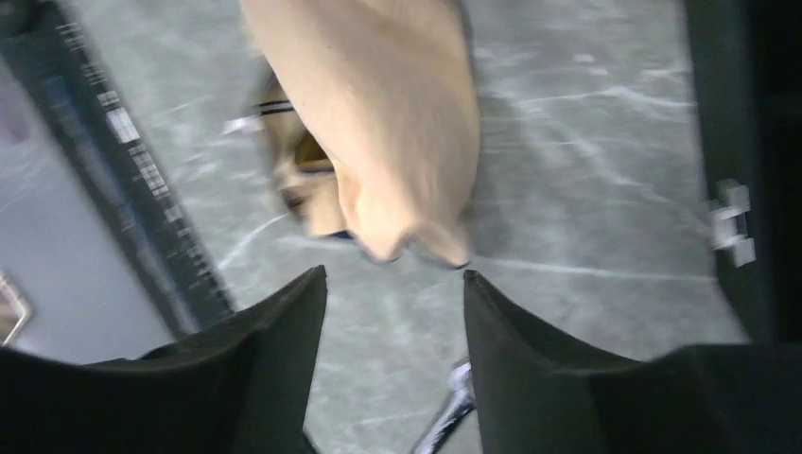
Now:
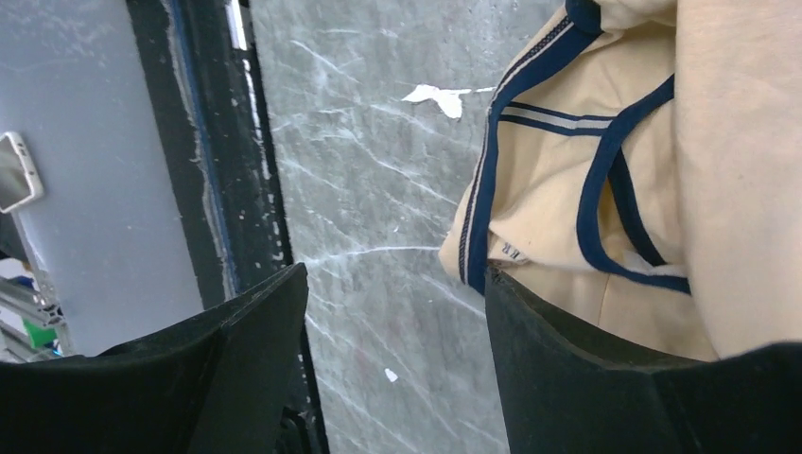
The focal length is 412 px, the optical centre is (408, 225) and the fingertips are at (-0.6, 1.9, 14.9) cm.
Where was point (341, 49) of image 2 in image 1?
[188, 116]
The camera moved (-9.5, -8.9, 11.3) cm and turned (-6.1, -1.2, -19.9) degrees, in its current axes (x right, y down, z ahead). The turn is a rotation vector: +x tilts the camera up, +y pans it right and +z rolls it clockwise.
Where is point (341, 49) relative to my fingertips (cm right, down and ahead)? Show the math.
Same point in image 1: (188, 116)
Lens distortion: small
Corrected for the turn = (188, 116) rotated by (6.1, 1.2, 19.9) degrees = (249, -1)
Shift in x = 249 - 341 = -92 px
Pixels from centre = 249 - 408 = -159 px
Depth = (focal length * move right - pixels from centre * move ahead) / shift = (412 * (-9.5) - (-159) * 11.3) / (-92) = (-3914 - (-1796.7)) / (-92) = -2117.3 / (-92) = 23.0 cm
Right of the camera = (x - centre x) * depth / focal length = (341 - 408) * 23.0 / 412 = -3.7 cm
Down from the camera = (y - centre y) * depth / focal length = (49 - 225) * 23.0 / 412 = -9.8 cm
Offset = (right, down, depth) - fingertips = (-3.7, -9.8, 23.0) - (-0.6, 1.9, 14.9) = (-3.1, -11.7, 8.1) cm
Is that point where the fingertips would close? no
